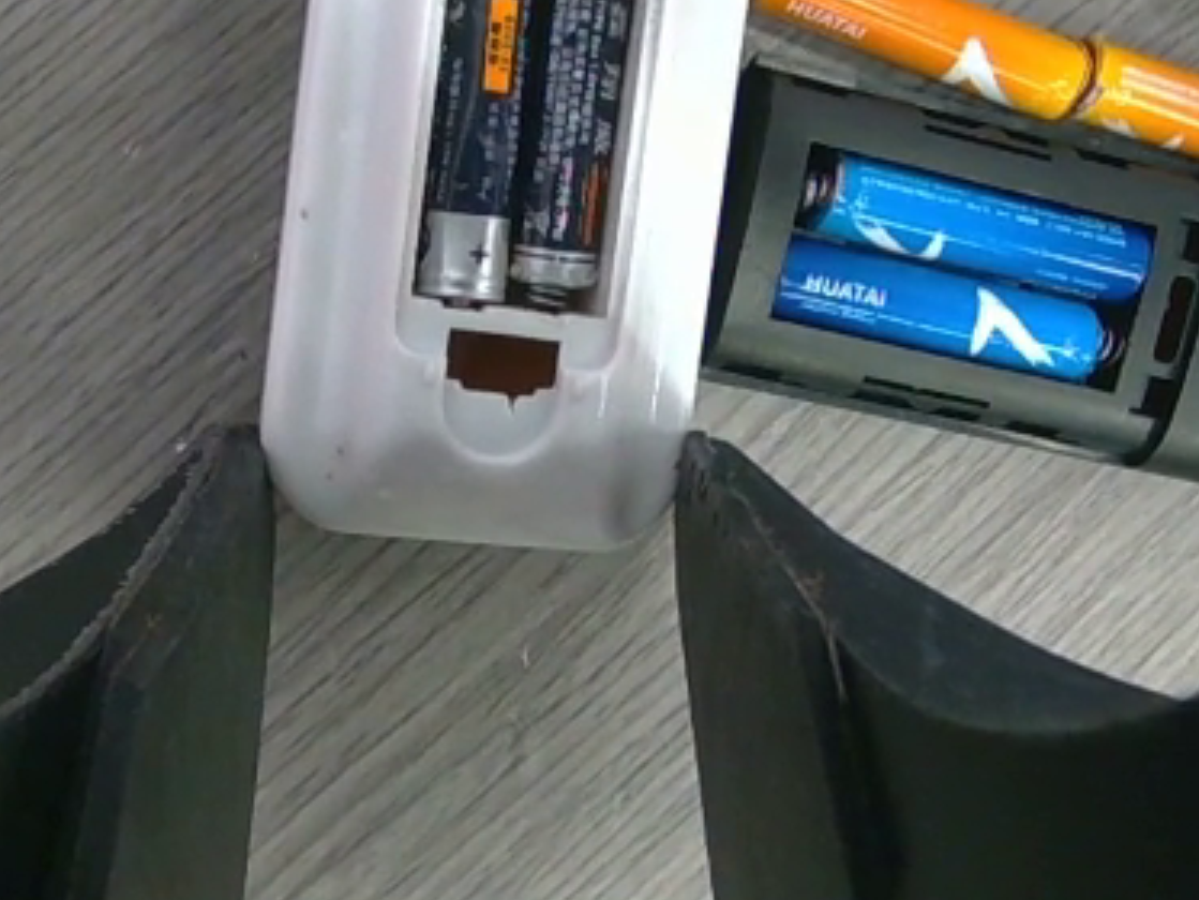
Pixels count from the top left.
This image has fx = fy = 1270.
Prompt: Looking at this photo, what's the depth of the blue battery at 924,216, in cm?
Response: It's about 15.0 centimeters away.

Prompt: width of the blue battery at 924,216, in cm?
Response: It's about 1.0 centimeters across.

